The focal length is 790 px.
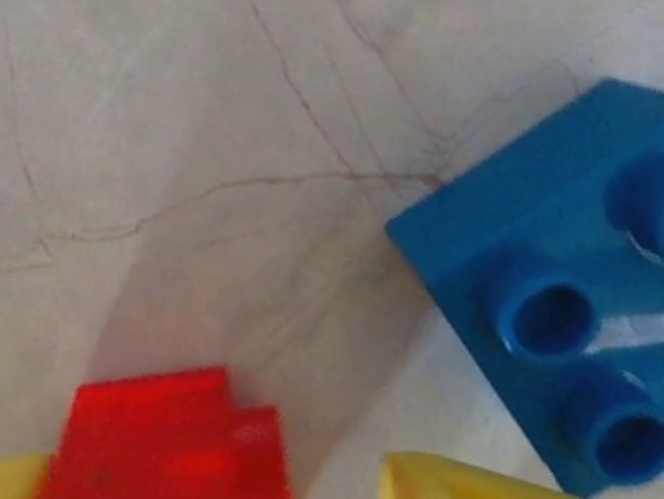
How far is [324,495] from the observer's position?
0.107 metres

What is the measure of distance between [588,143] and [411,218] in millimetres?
21

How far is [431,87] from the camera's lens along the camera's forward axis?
92 millimetres

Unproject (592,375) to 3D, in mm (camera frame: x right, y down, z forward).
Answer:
(25, 12, 82)

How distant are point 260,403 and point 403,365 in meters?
0.019

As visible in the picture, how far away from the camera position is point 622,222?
7.8 cm

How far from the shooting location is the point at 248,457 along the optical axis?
8.2cm

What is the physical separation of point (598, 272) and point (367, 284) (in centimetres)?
2.8

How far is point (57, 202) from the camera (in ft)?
0.293

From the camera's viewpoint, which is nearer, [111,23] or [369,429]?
[111,23]

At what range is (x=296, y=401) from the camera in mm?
102

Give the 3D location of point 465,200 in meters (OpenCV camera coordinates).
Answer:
(0.014, -0.005, 0.089)

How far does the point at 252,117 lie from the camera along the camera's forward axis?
0.090 meters

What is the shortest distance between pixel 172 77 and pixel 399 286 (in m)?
0.037

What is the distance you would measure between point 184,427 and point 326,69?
4.2 centimetres

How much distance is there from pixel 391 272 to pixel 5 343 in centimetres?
4.8

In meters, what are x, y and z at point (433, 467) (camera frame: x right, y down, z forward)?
(0.010, 0.023, 0.088)

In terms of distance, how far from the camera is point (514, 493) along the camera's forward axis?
82 mm

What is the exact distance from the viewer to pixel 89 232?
3.58 inches
